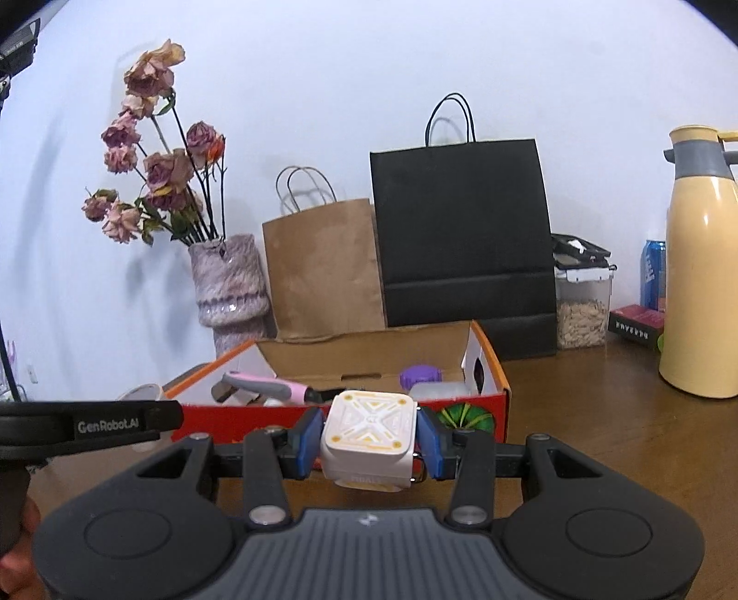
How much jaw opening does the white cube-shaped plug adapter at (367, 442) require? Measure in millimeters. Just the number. 34
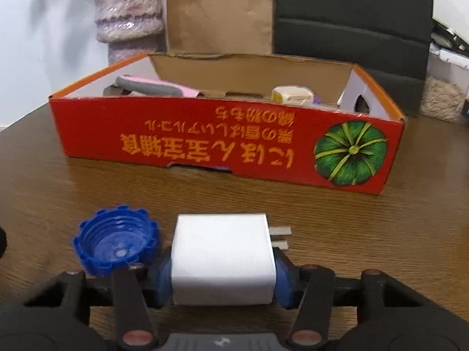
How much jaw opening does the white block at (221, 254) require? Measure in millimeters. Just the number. 45
